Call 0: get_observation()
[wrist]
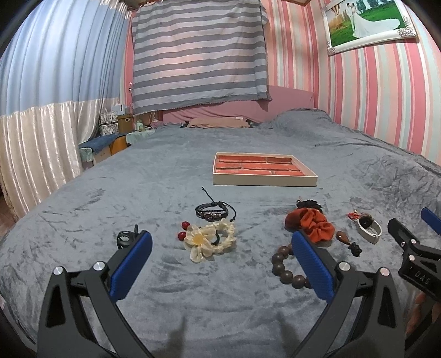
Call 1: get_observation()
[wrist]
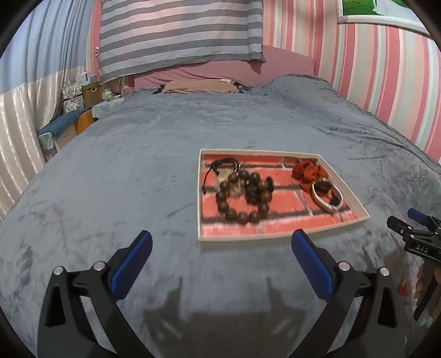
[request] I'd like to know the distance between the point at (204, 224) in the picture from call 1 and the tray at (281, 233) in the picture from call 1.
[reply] 12 cm
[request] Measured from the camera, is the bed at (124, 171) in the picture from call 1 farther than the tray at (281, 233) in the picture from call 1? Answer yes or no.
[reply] yes
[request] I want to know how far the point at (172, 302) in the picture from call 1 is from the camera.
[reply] 16 cm
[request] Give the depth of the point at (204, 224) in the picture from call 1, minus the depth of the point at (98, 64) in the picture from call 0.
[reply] -104 cm
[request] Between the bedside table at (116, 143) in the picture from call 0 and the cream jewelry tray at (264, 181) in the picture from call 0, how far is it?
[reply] 196 cm
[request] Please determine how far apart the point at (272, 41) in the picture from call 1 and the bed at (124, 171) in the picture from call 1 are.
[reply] 201 cm
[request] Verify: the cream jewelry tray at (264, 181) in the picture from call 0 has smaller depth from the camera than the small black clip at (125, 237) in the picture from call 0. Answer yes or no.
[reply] no
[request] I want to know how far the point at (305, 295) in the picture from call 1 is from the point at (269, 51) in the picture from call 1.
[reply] 199 cm
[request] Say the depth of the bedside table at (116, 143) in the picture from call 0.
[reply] 176 cm
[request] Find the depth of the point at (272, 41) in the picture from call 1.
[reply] 137 cm
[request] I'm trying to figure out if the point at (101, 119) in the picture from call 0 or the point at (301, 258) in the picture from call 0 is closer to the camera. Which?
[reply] the point at (301, 258) in the picture from call 0
